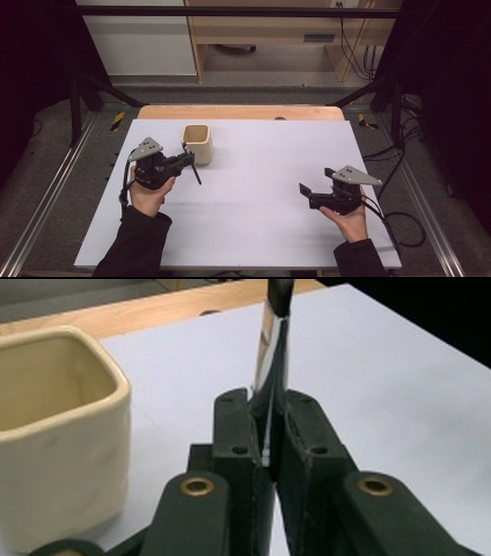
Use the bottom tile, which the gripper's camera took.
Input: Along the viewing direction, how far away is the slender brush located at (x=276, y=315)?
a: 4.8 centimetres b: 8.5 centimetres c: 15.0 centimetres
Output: b
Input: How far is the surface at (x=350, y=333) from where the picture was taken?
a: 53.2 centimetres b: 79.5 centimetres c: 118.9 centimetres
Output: a
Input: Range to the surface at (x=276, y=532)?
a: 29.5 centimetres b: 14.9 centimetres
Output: a
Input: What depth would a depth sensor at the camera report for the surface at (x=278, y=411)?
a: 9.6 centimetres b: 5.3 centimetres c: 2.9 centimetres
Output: a
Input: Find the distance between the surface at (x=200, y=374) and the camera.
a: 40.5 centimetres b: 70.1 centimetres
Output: a
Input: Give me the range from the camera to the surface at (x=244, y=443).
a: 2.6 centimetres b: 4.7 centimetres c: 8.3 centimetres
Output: c
